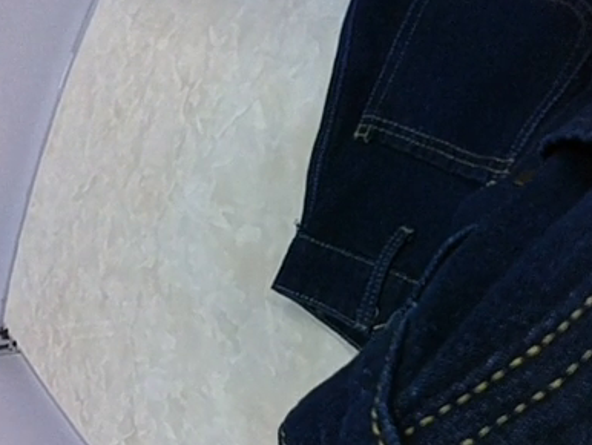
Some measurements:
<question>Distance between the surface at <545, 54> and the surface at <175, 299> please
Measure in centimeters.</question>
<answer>About 33.3 cm apart.</answer>
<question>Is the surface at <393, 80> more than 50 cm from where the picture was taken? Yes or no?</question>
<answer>no</answer>
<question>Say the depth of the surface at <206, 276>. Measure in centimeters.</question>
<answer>It's about 40.8 cm away.</answer>
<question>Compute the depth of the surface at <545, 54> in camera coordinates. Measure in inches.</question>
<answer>About 10.2 in from the camera.</answer>
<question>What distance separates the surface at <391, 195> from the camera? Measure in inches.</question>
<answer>I'd estimate 12.2 in.</answer>
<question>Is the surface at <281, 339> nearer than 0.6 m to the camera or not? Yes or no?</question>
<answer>yes</answer>
